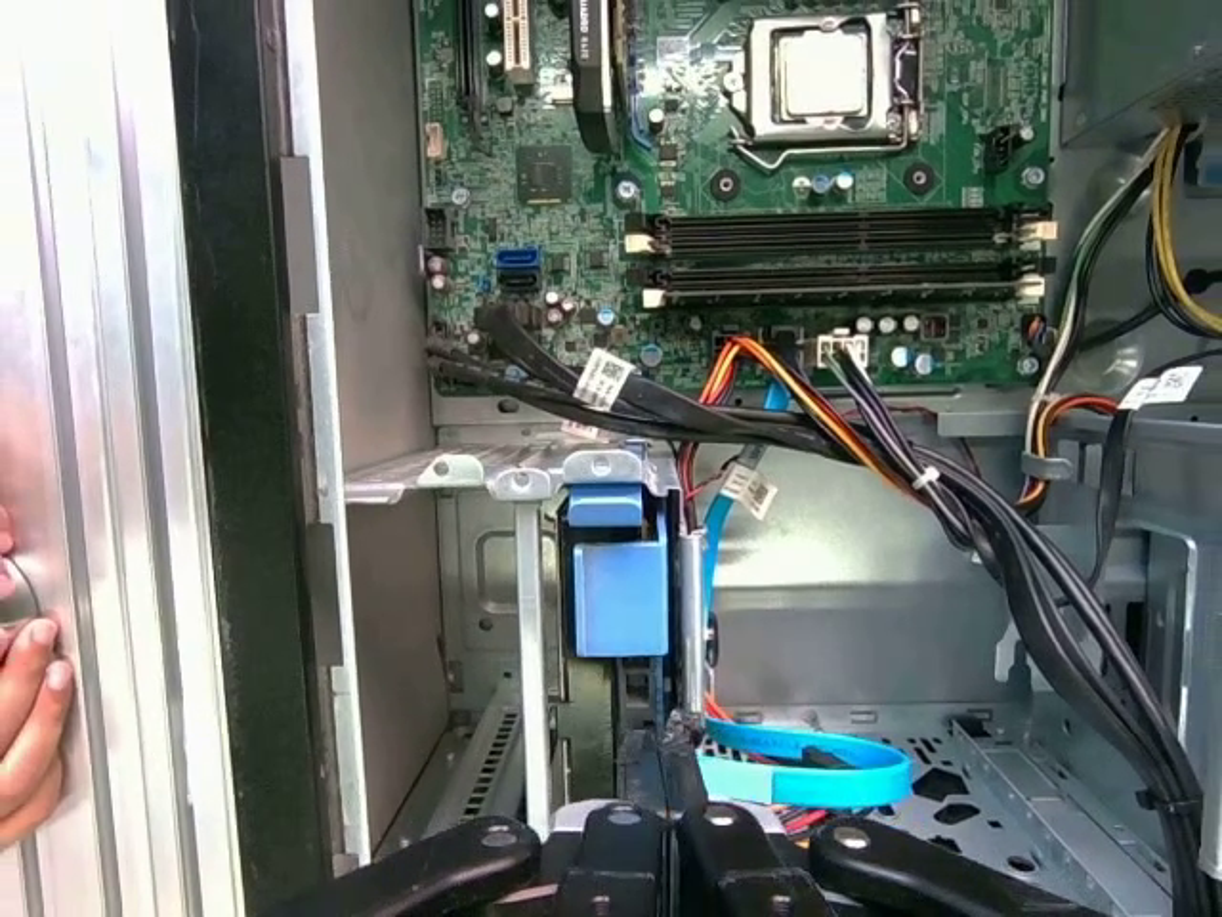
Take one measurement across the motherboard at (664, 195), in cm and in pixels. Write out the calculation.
Actual span ≈ 24.4 cm
Edge pixels: (424, 195), (1049, 195)
Span in pixels = 1049 − 424 = 625 px
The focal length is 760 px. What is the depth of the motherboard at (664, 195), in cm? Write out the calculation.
Depth = focal length × actual span / span in pixels = 760 × 24.4 / 625 = 29.7 cm
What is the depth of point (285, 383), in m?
0.15
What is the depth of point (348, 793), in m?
0.17
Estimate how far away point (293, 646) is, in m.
0.16
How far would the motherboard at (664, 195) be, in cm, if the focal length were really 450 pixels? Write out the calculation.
Depth = focal length × actual span / span in pixels = 450 × 24.4 / 625 = 17.6 cm
